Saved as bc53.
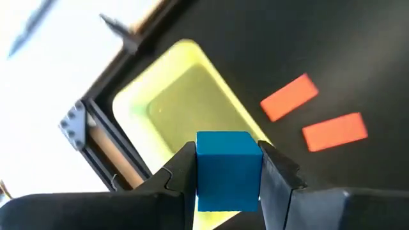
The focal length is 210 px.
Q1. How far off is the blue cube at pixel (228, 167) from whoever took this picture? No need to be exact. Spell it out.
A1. Eighty-nine millimetres

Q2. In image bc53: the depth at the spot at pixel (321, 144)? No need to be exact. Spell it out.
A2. Two hundred fifty millimetres

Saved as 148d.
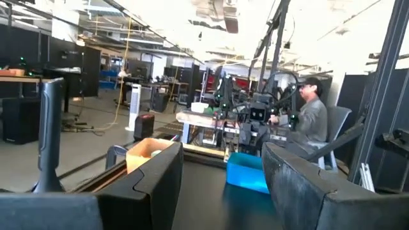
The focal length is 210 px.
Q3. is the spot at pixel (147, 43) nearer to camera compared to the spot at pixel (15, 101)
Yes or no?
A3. No

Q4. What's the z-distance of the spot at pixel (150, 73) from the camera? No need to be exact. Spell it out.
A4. Four thousand nine hundred ninety-six millimetres

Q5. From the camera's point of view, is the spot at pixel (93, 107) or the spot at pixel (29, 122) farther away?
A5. The spot at pixel (93, 107)

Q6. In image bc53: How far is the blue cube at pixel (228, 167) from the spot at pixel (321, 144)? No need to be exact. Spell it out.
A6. Two hundred seven millimetres

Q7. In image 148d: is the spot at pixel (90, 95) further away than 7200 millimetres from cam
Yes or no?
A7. No

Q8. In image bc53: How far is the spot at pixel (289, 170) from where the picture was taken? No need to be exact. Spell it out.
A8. Seventy-three millimetres

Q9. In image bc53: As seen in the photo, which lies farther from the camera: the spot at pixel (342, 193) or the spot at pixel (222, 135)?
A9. The spot at pixel (222, 135)

